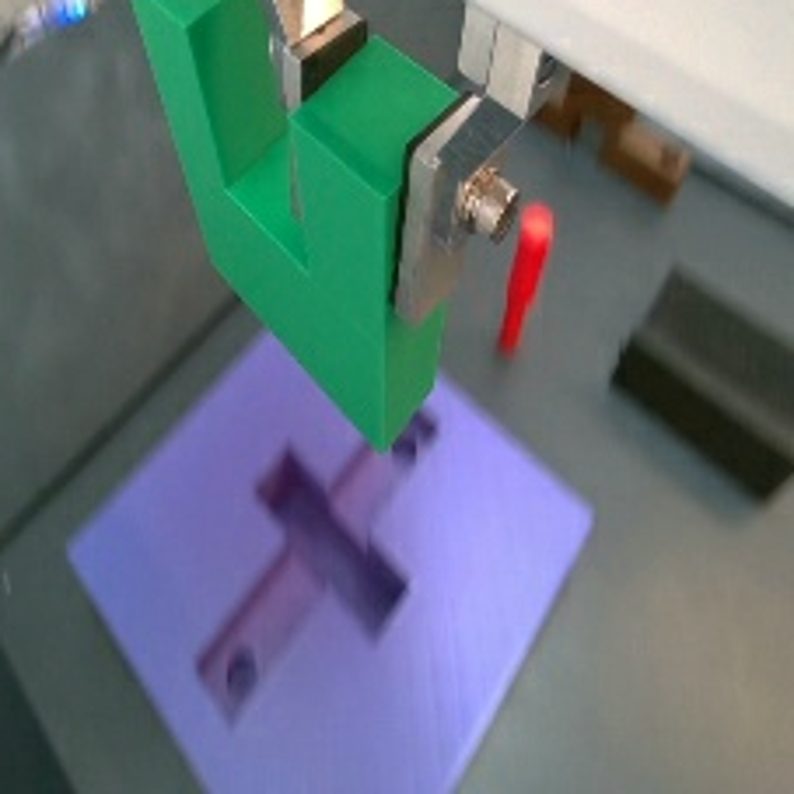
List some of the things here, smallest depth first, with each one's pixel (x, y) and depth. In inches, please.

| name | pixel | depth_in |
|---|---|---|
| purple square board | [302, 606] | 13.2 |
| red peg | [536, 218] | 15.0 |
| black rectangular block | [697, 362] | 17.0 |
| brown wooden block | [634, 152] | 20.2 |

